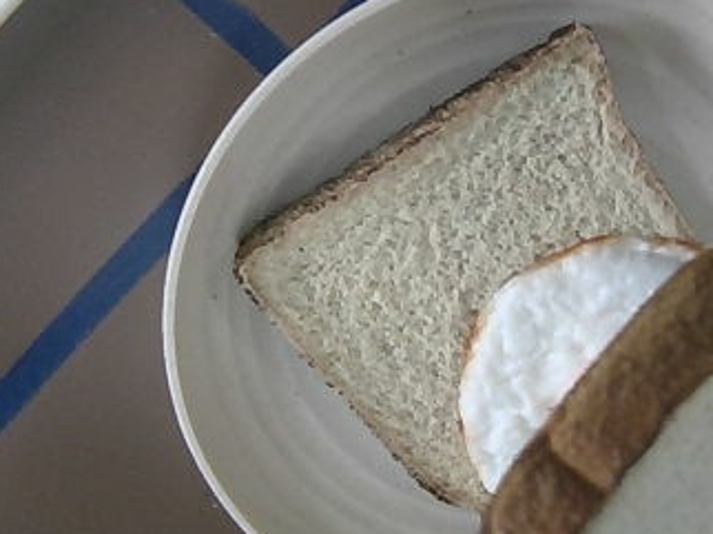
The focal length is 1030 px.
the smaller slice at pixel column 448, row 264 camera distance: 0.265 meters
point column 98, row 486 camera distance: 0.315 meters
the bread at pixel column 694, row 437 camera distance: 0.159 meters
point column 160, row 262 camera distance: 0.288 meters
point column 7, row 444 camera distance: 0.310 meters
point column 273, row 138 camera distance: 0.254 meters
